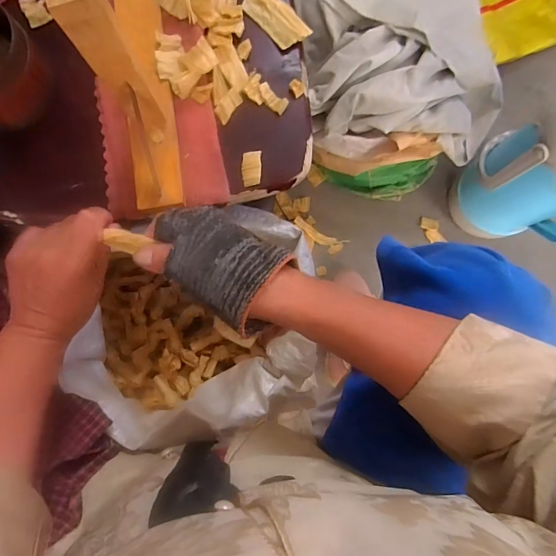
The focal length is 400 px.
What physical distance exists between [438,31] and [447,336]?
57.9cm

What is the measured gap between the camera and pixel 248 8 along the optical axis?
0.426m

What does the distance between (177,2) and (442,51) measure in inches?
17.85

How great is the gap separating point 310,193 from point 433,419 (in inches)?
24.29

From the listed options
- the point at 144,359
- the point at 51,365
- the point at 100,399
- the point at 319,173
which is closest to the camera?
the point at 51,365

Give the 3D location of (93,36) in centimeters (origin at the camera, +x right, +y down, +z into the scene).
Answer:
(-12.7, -16.5, 26.2)

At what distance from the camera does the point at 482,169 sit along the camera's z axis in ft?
2.403

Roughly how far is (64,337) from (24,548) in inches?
6.04

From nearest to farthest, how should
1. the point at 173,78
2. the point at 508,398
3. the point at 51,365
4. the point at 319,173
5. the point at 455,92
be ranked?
the point at 508,398, the point at 51,365, the point at 173,78, the point at 455,92, the point at 319,173

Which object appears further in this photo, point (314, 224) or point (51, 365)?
point (314, 224)

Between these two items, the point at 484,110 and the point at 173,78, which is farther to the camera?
the point at 484,110

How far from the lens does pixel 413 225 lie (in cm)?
87.7

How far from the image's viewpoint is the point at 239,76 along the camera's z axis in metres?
0.413

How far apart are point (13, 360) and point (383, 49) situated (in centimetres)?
67.1

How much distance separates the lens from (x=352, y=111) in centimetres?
66.7

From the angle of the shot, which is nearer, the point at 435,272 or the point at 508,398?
the point at 508,398

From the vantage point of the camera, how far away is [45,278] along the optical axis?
0.308 metres

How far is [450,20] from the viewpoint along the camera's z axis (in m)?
0.663

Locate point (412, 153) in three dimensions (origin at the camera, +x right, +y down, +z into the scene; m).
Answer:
(0.246, -0.234, 0.792)

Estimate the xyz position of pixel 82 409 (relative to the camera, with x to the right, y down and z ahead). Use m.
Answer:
(-0.208, 0.140, 0.398)

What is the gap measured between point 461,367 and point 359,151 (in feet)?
1.764

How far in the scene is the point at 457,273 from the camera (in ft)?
1.203

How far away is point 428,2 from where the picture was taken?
2.129ft
